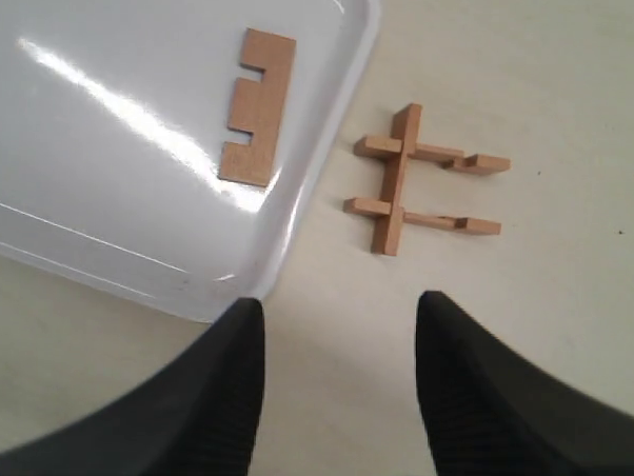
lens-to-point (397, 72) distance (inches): 10.6
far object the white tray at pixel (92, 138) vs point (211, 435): white tray at pixel (92, 138)
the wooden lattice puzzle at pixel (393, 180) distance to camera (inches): 9.9
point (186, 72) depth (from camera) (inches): 9.8
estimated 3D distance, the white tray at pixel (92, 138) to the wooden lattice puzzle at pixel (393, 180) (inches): 5.6
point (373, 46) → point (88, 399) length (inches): 8.7
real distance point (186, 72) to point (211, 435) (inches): 8.4
